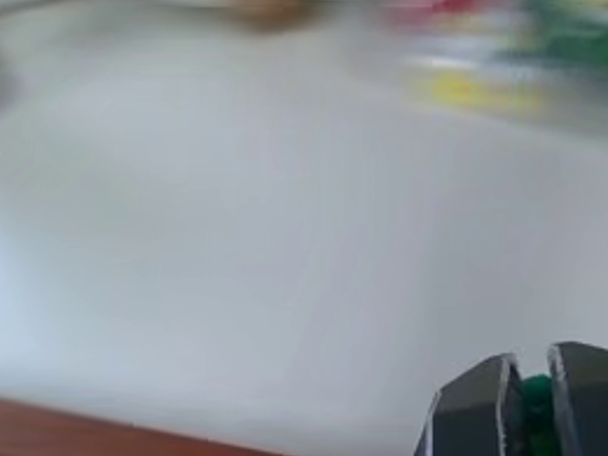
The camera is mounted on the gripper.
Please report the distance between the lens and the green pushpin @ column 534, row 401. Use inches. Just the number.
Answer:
3.4
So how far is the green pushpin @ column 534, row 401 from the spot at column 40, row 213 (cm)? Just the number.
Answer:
27.2
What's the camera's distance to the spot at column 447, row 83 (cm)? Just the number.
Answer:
33.1
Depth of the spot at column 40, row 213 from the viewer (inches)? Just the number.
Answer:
13.2
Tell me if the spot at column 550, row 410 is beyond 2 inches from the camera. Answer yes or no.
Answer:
yes
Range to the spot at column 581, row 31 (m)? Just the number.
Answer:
0.278
